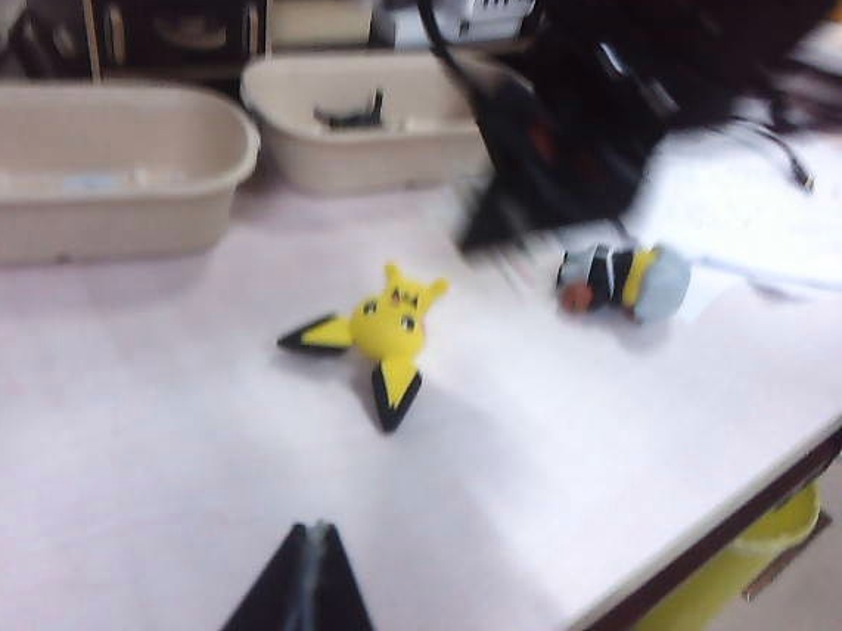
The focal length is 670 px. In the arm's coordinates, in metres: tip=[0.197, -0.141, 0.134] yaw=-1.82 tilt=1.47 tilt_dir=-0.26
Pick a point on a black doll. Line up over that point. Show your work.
Black doll: at (348, 114)
Spot straight below the gripper: below the image
Offset right in the image ≈ -0.008 m
Offset up in the image ≈ 0.390 m
Image right, in the arm's axes = (cos(yaw), sin(yaw)) = (cos(-1.82), sin(-1.82)) = (-0.247, -0.969)
Image up, in the arm's axes = (-sin(yaw), cos(yaw)) = (0.969, -0.247)
Move = offset right × image right + offset up × image up = -0.008 × (-0.247, -0.969) + 0.390 × (0.969, -0.247) = (0.380, -0.089) m
Goal = tip + move = (0.197, -0.141) + (0.380, -0.089) = (0.577, -0.230) m
Length of the move = √(0.380² + (-0.089)²) = 0.390 m
Already lined up (within 0.02 m)? 0.390 ≥ 0.02, so no
